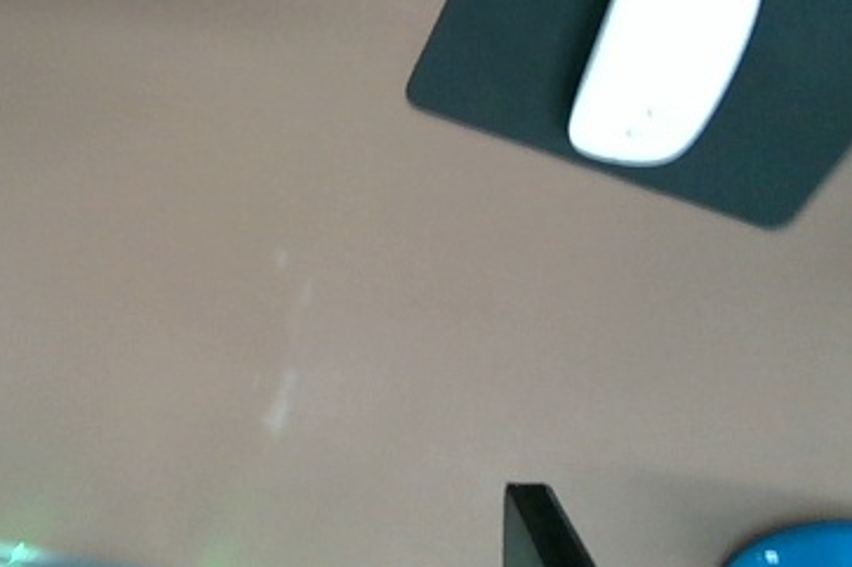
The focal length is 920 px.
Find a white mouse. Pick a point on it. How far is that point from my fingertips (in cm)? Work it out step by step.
Where the fingertips would meet: at (239, 503), depth ≈ 16.4 cm
White mouse: at (669, 48), depth ≈ 38.1 cm
Forward = object depth - fingertip depth = 38.1 - 16.4 = 21.7 cm
Right of the fingertips ≈ 16.7 cm
Down from the fingertips ≈ -10.9 cm
Distance = √(forward² + right² + down²) = √(21.7² + 16.7² + (-10.9)²) = 29.5 cm
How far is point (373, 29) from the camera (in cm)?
40.9
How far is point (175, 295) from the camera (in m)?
0.50
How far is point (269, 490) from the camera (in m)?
0.59
